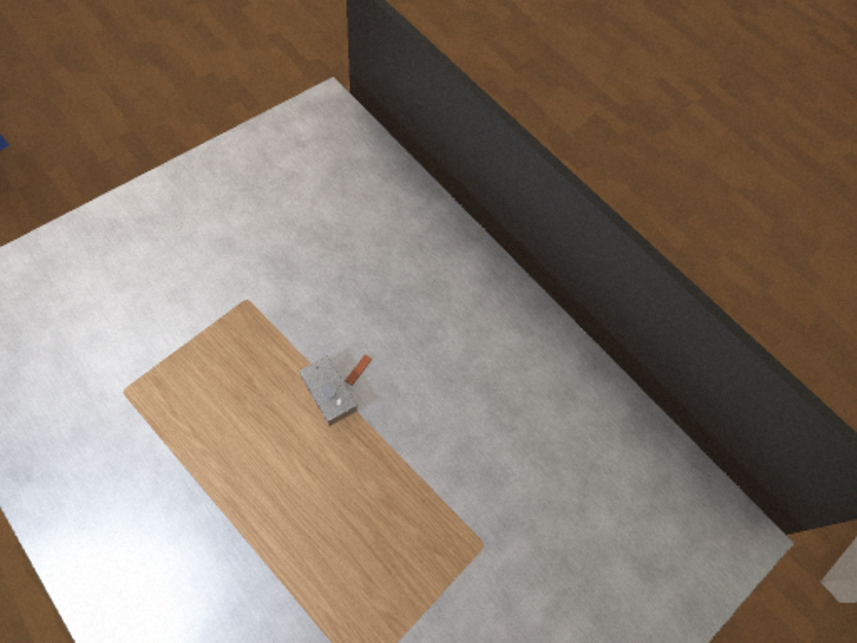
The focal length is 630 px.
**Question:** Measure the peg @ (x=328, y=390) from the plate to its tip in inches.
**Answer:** 0.4 inches

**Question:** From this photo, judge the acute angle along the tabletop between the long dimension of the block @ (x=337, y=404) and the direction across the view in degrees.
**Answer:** 58 degrees

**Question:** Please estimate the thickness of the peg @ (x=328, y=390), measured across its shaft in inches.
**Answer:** 1.0 inches

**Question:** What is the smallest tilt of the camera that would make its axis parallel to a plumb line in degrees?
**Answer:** 26 degrees

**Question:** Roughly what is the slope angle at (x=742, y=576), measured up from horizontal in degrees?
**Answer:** 0 degrees

